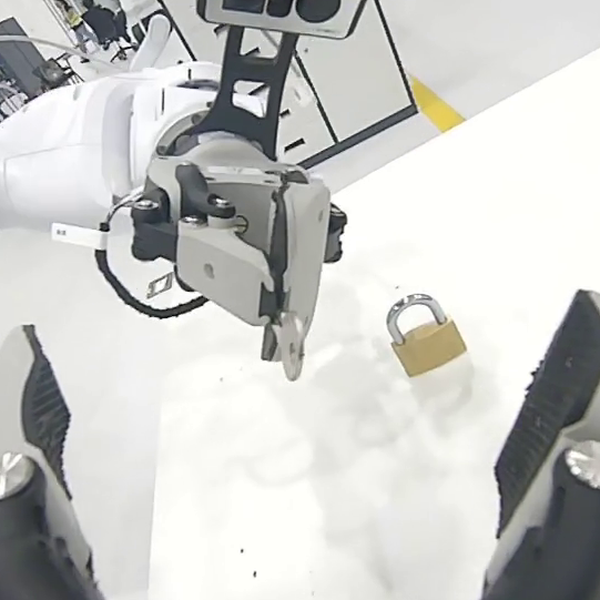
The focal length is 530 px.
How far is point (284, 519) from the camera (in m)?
0.346
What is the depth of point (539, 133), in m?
0.498
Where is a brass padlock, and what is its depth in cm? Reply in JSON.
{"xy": [435, 343], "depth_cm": 35.7}
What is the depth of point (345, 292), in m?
0.485
